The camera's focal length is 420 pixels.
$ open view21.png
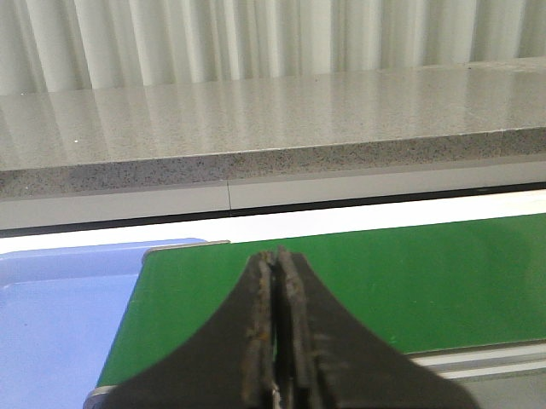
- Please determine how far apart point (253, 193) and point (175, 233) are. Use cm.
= 11.1
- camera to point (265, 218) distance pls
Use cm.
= 55.2
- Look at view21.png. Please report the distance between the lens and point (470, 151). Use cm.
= 55.2
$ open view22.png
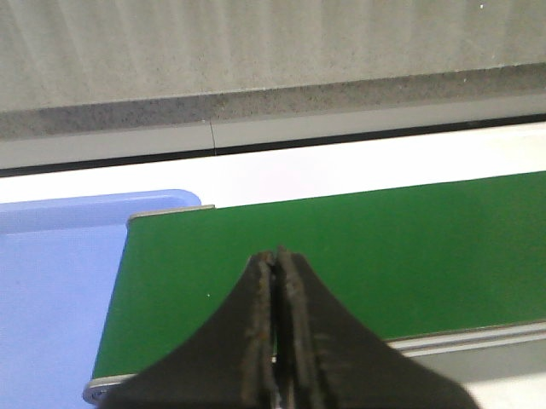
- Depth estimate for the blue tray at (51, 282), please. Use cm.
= 39.5
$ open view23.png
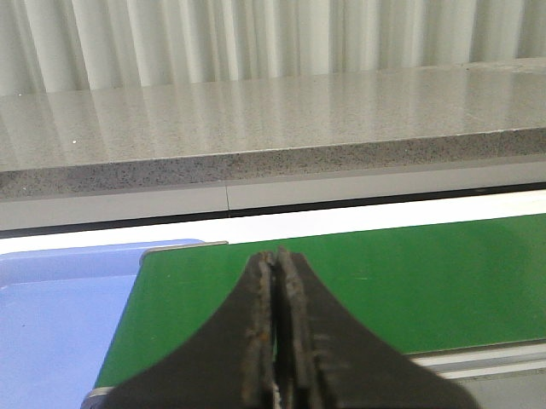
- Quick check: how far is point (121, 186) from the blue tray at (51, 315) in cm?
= 18.2
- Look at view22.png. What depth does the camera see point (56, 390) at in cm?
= 31.6
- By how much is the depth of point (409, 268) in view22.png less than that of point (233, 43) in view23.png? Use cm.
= 64.8
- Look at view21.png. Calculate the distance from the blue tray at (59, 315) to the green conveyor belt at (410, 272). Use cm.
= 31.5
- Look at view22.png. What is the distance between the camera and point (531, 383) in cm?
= 30.8
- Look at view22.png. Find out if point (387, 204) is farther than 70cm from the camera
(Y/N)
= N
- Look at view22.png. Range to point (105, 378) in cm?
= 25.5
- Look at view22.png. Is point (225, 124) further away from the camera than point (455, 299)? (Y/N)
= Y
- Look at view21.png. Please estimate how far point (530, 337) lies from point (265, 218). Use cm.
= 34.3
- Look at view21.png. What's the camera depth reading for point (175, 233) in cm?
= 52.6
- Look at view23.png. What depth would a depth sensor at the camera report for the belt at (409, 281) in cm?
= 31.1
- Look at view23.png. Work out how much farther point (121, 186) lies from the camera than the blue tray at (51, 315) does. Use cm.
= 13.7
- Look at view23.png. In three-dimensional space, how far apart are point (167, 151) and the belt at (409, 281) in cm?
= 34.6
